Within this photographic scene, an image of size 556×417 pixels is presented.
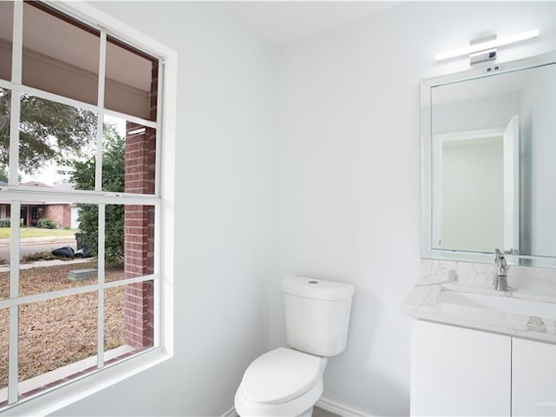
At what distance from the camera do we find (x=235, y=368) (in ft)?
6.52

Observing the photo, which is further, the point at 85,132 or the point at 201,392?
the point at 201,392

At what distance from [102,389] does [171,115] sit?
129cm

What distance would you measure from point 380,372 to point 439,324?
2.64ft

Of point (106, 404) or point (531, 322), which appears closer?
point (531, 322)

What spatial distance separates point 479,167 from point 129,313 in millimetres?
1962

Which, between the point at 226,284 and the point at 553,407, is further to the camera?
the point at 226,284

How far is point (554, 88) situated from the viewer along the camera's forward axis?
1.48m

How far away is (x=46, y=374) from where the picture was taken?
1.26 metres

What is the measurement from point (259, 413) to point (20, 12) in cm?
189

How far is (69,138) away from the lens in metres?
1.33

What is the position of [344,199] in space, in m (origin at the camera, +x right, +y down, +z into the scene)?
(0.43, -0.06, 2.01)

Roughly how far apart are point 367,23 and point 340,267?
1.55 meters

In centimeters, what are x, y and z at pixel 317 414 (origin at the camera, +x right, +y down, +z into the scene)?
(25, 130, 196)

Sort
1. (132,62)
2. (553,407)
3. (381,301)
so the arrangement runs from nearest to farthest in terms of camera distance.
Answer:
(553,407) < (132,62) < (381,301)

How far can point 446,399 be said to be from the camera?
3.99 ft

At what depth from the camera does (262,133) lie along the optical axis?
224 centimetres

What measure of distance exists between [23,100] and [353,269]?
6.01 ft

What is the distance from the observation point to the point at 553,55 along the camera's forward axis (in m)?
1.46

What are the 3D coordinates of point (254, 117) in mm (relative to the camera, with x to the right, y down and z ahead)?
(-160, -631, 2164)

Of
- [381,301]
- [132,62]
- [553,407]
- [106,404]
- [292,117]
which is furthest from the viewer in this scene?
[292,117]

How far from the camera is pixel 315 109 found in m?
2.13

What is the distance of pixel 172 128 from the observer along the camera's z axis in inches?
63.9
